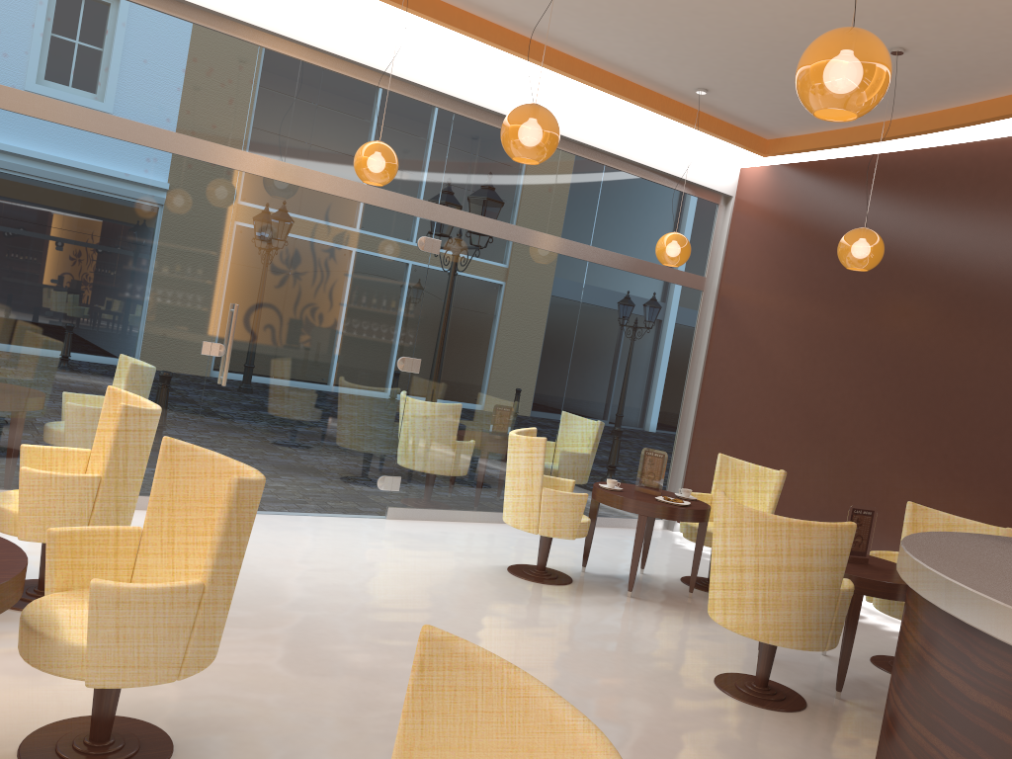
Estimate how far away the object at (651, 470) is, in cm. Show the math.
Edge pixels: (655, 449), (648, 487)
Actual span ≈ 29.0 cm
Apparent span = √((655 − 648)² + (487 − 449)²) = 39 px
Focal length ≈ 880 px
Distance = focal length × actual span ÷ apparent span = 880 × 29.0 ÷ 39 = 654.4 cm
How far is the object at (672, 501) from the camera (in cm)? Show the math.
Edge pixels: (654, 497), (690, 504)
Actual span ≈ 26.0 cm
Apparent span = √((690 − 654)² + (504 − 497)²) = 37 px
Distance = focal length × actual span ÷ apparent span = 880 × 26.0 ÷ 37 = 618.4 cm
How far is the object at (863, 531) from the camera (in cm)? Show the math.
Edge pixels: (861, 508), (851, 559)
Actual span ≈ 30.5 cm
Apparent span = √((861 − 851)² + (559 − 508)²) = 52 px
Distance = focal length × actual span ÷ apparent span = 880 × 30.5 ÷ 52 = 516.2 cm
